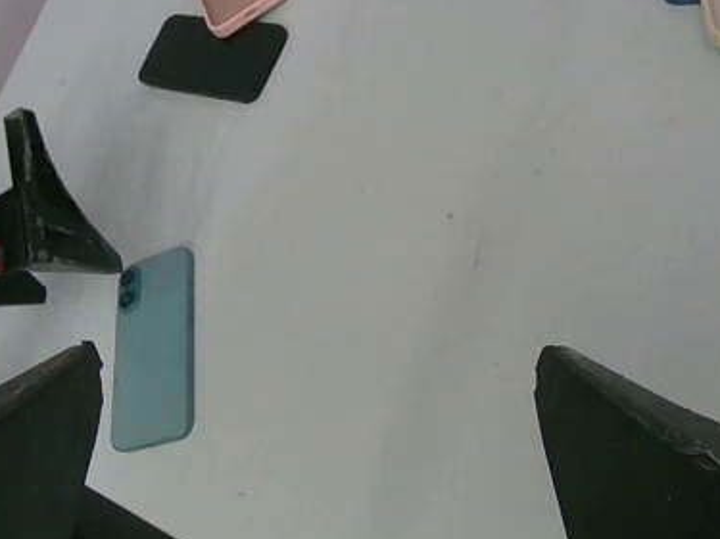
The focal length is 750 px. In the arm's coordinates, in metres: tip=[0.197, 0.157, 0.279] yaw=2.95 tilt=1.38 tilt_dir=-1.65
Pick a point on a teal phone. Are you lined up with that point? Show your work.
Teal phone: pixel (154, 336)
Spot straight below the gripper: (618, 524)
Gap right in the picture ≈ -0.302 m
Gap up in the picture ≈ 0.155 m
Picture right, in the arm's axes = (cos(yaw), sin(yaw)) = (cos(2.95), sin(2.95)) = (-0.982, 0.190)
Picture up, in the arm's axes = (-sin(yaw), cos(yaw)) = (-0.190, -0.982)
Move = gap right × picture right + gap up × picture up = -0.302 × (-0.982, 0.190) + 0.155 × (-0.190, -0.982) = (0.267, -0.210) m
Goal = tip + move = (0.197, 0.157) + (0.267, -0.210) = (0.464, -0.053) m
Length of the move = √(0.267² + (-0.210)²) = 0.340 m
Lined up (within 0.02 m)? 0.340 ≥ 0.02, so no
